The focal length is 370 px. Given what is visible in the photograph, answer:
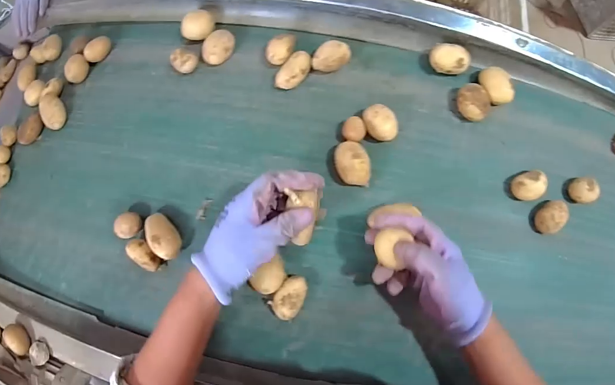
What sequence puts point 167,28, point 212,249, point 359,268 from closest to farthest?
point 212,249, point 359,268, point 167,28

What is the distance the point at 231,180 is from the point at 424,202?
0.255 meters

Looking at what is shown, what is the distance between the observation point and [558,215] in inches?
16.40

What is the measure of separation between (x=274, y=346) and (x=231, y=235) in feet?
0.628

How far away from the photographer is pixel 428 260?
34.1cm

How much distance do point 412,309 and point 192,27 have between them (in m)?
0.490

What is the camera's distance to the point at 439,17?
45.0cm

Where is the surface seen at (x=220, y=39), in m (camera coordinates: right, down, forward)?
(-0.128, -0.213, 0.471)

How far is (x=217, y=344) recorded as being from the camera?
44.1 centimetres

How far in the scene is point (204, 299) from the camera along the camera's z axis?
32.1 cm

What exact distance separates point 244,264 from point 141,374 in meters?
0.163

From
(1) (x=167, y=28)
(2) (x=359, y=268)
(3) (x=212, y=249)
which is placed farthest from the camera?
(1) (x=167, y=28)

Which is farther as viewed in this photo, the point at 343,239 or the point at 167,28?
the point at 167,28

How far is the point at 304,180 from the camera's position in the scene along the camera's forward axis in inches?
13.79

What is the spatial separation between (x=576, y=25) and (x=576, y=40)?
0.363ft

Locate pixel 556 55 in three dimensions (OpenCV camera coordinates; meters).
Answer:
(0.367, -0.221, 0.431)

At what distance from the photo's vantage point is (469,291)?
336 millimetres

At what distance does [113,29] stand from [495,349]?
734mm

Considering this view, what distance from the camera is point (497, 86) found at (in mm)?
440

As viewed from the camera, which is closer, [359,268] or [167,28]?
[359,268]

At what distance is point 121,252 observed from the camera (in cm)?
46.9

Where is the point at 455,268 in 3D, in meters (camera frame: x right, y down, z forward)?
(0.150, 0.077, 0.345)

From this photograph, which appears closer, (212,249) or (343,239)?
(212,249)
